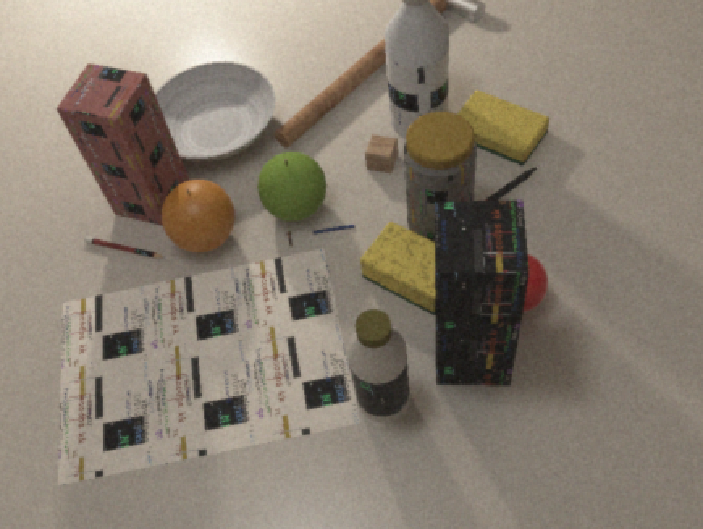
**Question:** Estimate the extra distance from the camera to point (126,199) compared with the box @ (479,290). Use millimeters. Return JSON.
**Answer:** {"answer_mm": 265}

**Question:** Distance of point (176,67) from the lens? Use millimeters. Return JSON.
**Answer:** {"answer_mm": 1067}

**Question:** what depth is point (369,177) at
Use millimeters. Return JSON.
**Answer:** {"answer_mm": 930}

**Question:** Give an estimate of the distance between point (369,177) and the box @ (479,290). Use millimeters. Return JSON.
**Answer:** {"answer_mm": 335}

**Question:** Which is more close to camera, point (448,141) or the cube @ (382,154)? Return JSON.
**Answer:** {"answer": "point (448,141)"}

